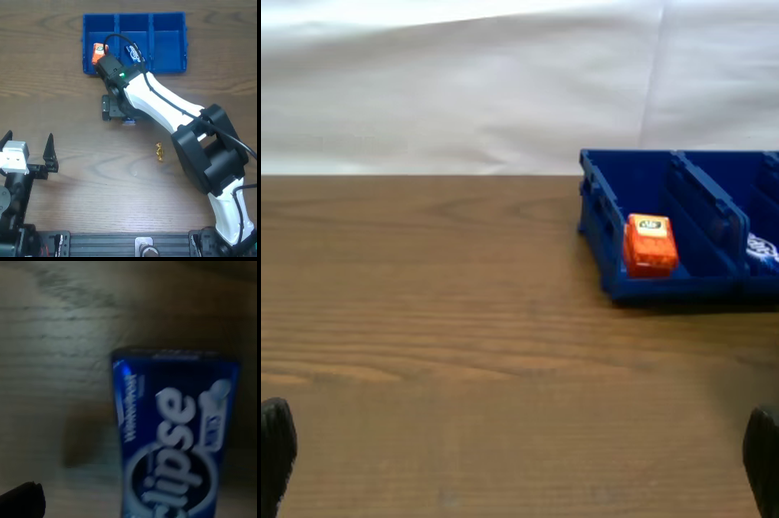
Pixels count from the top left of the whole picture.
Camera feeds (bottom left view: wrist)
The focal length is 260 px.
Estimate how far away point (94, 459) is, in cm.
10.8
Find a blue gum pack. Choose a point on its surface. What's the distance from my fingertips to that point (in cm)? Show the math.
Where the fingertips would meet: at (167, 485), depth ~ 9.9 cm
Blue gum pack: at (172, 443), depth ~ 7.6 cm
Forward = object depth - fingertip depth = 7.6 - 9.9 = -2.3 cm
Right of the fingertips ~ 0.1 cm
Down from the fingertips ~ -2.0 cm
Distance = sqrt(forward**2 + right**2 + down**2) = sqrt((-2.3)**2 + 0.1**2 + (-2.0)**2) = 3.0 cm
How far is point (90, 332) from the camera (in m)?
0.091
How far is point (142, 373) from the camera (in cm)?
7.2
